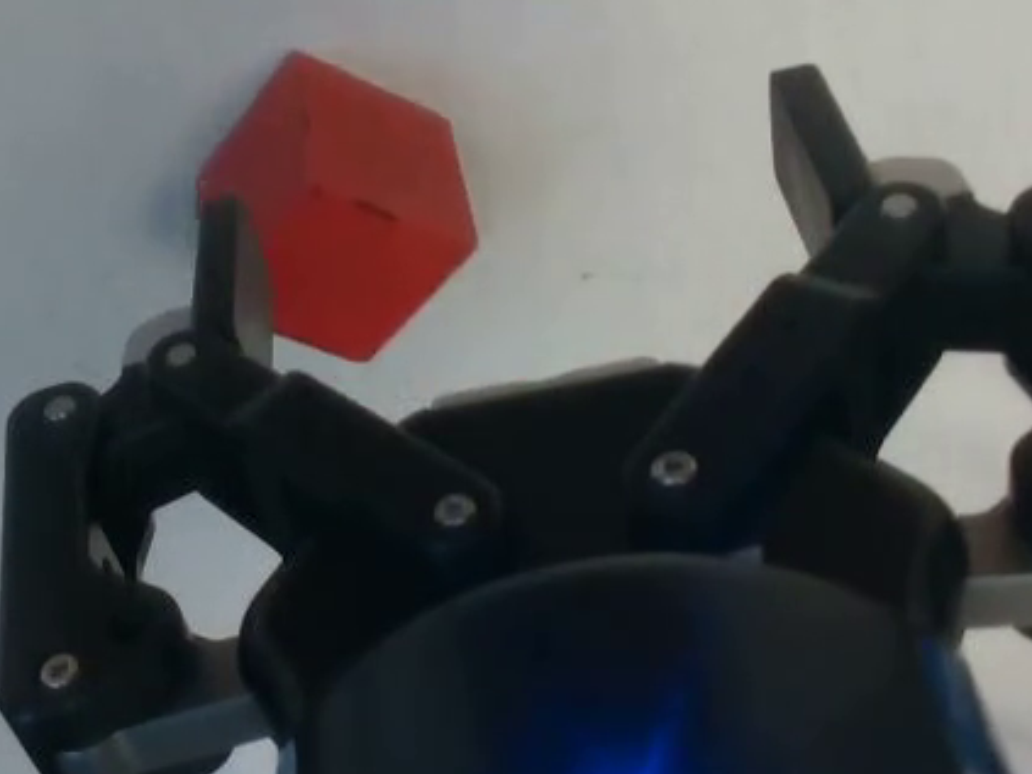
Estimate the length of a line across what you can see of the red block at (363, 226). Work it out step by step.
Real size ≈ 6.6 cm
Endpoints: (234, 130), (440, 283)
Size in pixels = √((440 - 234)² + (283 - 130)²) = 257 px
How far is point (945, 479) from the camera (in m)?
0.529
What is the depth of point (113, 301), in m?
0.426
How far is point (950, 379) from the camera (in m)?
0.486
